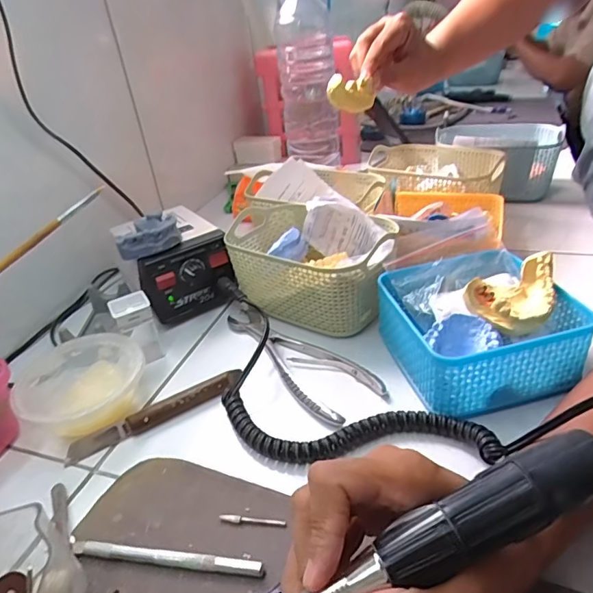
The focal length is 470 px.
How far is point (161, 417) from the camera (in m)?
0.385
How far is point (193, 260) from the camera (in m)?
0.497
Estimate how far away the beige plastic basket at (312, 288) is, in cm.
49.7
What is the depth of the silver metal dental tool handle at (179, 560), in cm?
28.6
